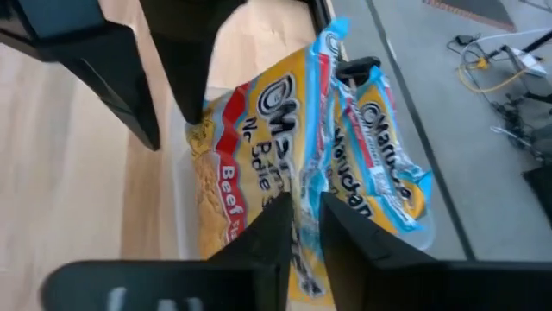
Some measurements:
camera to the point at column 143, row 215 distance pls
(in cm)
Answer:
22.5
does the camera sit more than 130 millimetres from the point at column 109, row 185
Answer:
yes
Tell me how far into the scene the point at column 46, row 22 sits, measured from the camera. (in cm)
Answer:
9.1
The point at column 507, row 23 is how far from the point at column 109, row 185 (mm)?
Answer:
3659
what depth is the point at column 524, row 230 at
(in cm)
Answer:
161.7
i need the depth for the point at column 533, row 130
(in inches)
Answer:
81.7
